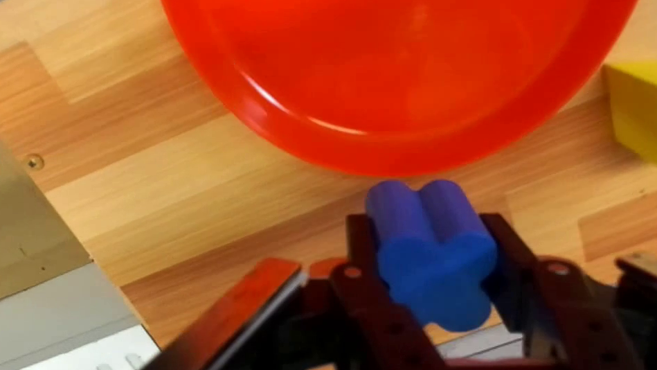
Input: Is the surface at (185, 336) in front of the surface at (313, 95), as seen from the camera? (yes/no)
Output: yes
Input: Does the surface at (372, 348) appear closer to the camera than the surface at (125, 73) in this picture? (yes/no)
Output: yes
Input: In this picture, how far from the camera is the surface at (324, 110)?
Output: 21.5cm
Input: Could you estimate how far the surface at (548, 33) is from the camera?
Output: 19.4cm
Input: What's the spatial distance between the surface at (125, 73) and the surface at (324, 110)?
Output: 8.4cm
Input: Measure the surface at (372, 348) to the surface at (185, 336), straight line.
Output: 3.7cm
